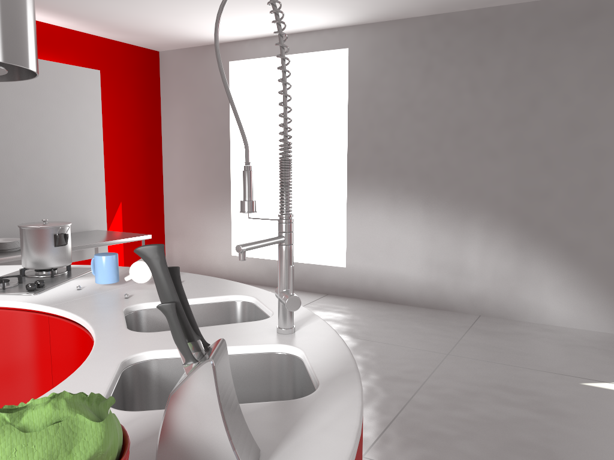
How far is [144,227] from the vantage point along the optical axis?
6.11 metres

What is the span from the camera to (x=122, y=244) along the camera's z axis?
19.2 ft

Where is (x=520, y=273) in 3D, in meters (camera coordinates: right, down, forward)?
(1.80, 0.37, 4.47)

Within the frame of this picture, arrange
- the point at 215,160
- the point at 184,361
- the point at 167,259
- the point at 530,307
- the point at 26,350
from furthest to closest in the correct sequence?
the point at 167,259 > the point at 215,160 > the point at 530,307 > the point at 26,350 > the point at 184,361

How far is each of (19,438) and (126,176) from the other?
563cm

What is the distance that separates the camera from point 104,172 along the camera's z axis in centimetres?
520

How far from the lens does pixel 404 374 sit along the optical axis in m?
3.35

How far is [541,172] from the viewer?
4.31 meters

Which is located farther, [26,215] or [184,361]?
[26,215]

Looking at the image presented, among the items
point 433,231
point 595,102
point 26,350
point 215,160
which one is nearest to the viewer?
point 26,350

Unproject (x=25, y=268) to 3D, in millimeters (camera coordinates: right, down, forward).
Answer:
(-1074, 145, 2028)

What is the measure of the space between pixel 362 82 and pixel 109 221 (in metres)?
3.01

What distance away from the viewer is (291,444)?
841 millimetres

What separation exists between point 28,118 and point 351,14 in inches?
114

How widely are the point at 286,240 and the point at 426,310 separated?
12.2ft

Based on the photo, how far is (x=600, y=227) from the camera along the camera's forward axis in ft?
13.6

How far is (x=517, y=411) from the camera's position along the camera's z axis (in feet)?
9.37

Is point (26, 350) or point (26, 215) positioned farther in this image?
point (26, 215)

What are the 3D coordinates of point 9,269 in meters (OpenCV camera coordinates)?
(-1.24, 0.16, 2.21)

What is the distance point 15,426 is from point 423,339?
147 inches

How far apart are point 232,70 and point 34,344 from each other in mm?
4553

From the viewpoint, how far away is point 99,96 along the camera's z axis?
5.10 meters
